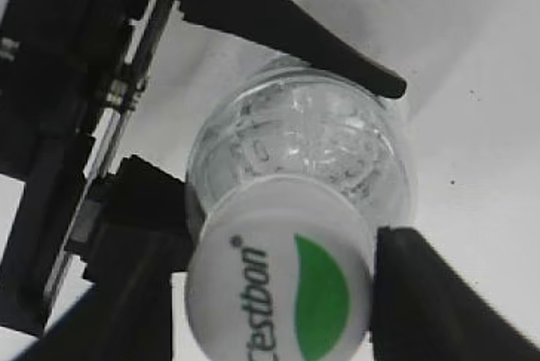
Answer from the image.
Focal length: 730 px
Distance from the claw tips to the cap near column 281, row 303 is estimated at 8 mm.
